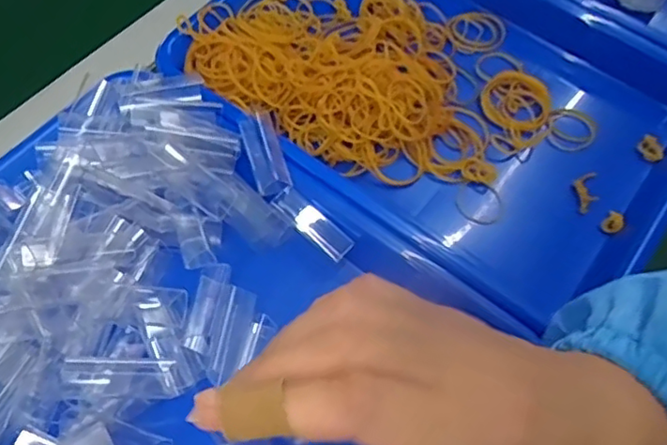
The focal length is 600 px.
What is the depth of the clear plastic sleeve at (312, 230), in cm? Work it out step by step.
Edge pixels: (279, 195), (347, 254)
True span ≈ 5.4 cm
Span in the image = √((347 − 279)² + (254 − 195)²) = 90 px
Depth = focal length × true span ÷ span in the image = 600 × 5.4 ÷ 90 = 36.0 cm
